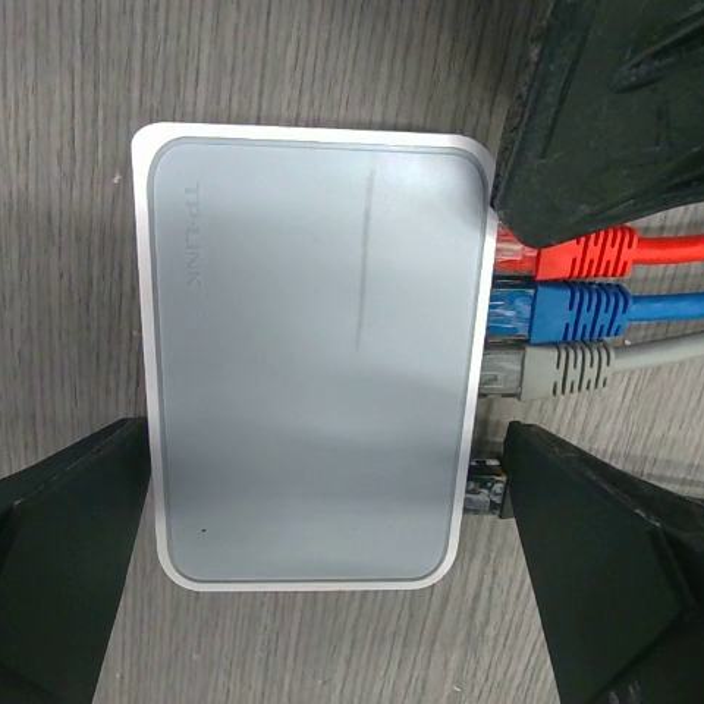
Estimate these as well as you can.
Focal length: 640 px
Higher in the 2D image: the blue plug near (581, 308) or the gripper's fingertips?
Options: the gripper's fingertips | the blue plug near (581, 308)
the blue plug near (581, 308)
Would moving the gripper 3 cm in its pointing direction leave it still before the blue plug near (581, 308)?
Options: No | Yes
No
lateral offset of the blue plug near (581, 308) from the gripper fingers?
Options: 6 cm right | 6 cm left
6 cm right
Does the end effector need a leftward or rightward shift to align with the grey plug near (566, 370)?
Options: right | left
right
